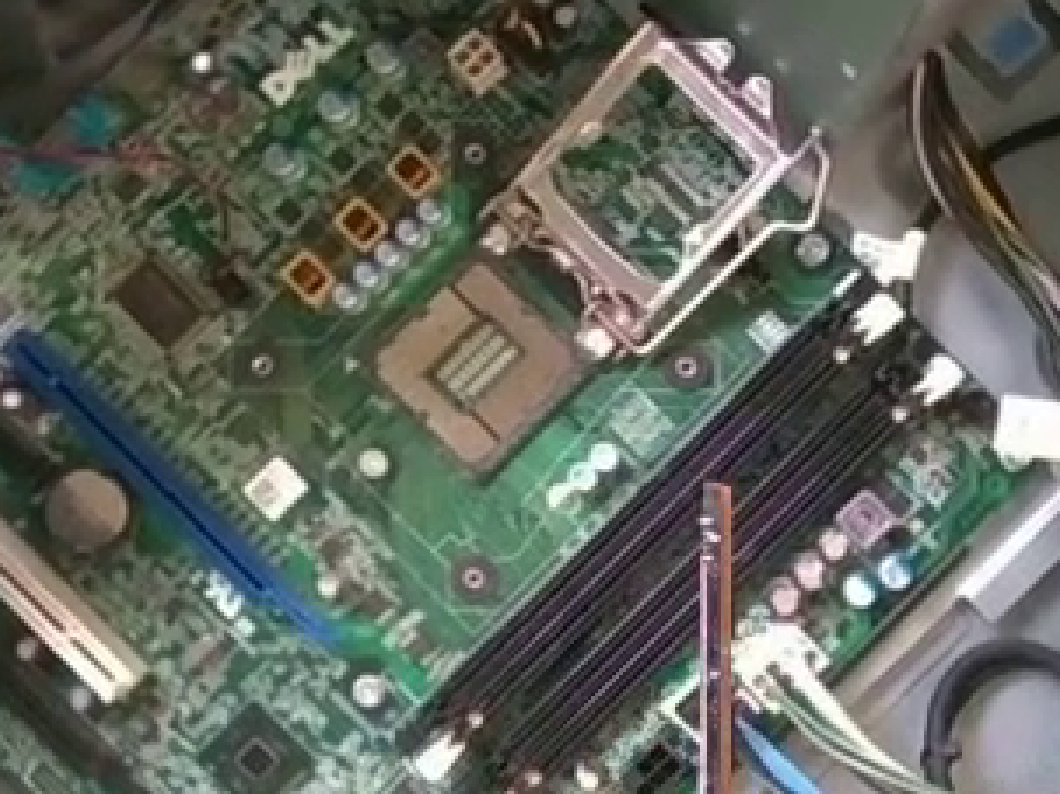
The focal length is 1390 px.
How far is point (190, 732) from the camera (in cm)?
35.1
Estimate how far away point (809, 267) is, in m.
0.35
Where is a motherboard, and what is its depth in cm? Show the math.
Location: (257, 491)
Edge pixels: (14, 779), (750, 96)
Size in pixels = √((750 − 14)² + (779 − 96)²) = 1004 px
True size ≈ 24.8 cm
Depth = focal length × true size ÷ size in pixels = 1390 × 24.8 ÷ 1004 = 34.3 cm
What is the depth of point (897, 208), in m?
0.35
